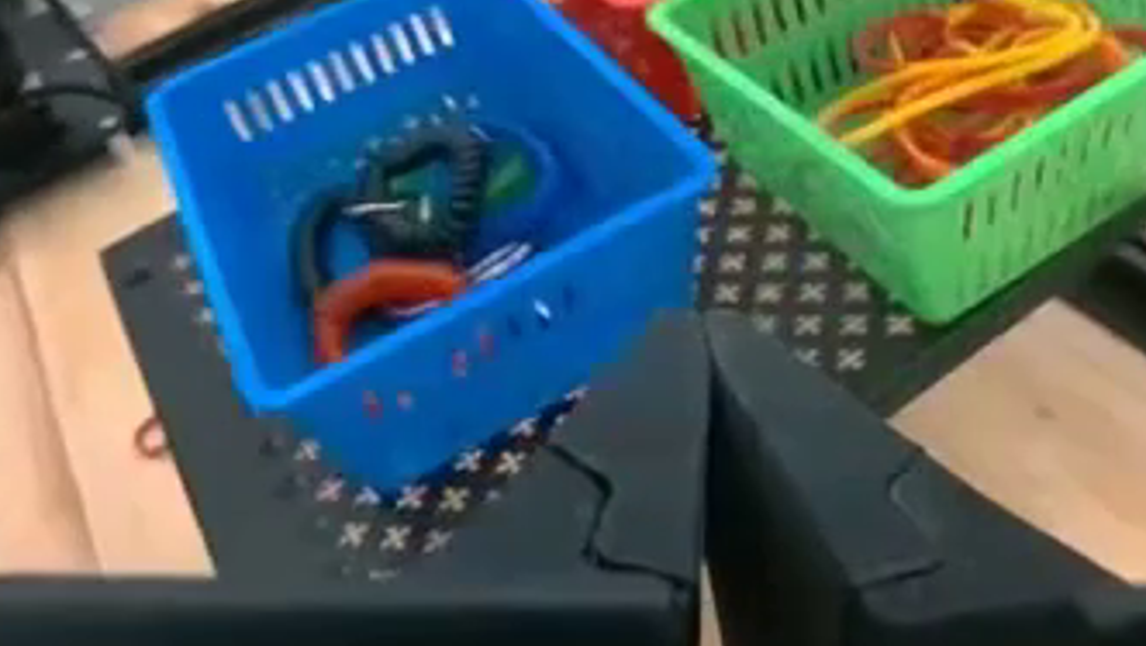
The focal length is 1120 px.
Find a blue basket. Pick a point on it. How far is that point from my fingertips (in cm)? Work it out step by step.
Where the fingertips would meet: pixel (717, 353), depth ≈ 10.9 cm
Blue basket: pixel (436, 50), depth ≈ 36.4 cm
Ahead = object depth - fingertip depth = 36.4 - 10.9 = 25.5 cm
Right of the fingertips ≈ -6.6 cm
Down from the fingertips ≈ -5.5 cm
Straight-line distance = sqrt(ahead^2 + right^2 + down^2) = sqrt(25.5^2 + (-6.6)^2 + (-5.5)^2) = 26.9 cm
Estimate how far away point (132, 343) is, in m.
0.339
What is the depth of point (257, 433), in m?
0.298
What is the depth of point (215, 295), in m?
0.252
